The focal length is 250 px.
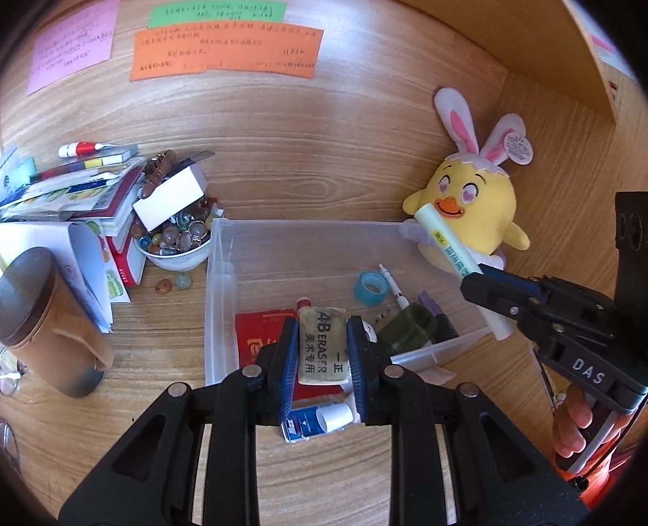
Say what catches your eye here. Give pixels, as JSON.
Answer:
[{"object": "clear plastic bin", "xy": [227, 291]}]

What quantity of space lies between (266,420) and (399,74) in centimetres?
35.8

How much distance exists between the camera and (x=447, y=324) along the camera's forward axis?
248mm

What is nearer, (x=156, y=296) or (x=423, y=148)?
(x=156, y=296)

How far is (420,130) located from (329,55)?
0.17 m

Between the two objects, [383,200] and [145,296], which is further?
[383,200]

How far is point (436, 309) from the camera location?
10.63 inches

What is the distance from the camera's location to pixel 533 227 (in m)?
0.28

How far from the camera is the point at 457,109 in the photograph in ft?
0.87

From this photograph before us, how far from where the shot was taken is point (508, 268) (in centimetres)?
32.8

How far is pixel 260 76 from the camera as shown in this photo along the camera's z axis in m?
0.21

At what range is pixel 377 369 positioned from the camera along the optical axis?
8.0 cm

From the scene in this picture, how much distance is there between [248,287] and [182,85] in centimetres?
24.0

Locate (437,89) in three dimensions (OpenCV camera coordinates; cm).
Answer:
(16.0, -24.5, 26.3)

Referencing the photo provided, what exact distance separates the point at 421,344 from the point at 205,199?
282mm

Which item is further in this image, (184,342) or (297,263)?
(297,263)

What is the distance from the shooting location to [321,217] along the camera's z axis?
0.37 metres

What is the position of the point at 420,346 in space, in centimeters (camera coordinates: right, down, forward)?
(8.9, 7.8, 20.9)
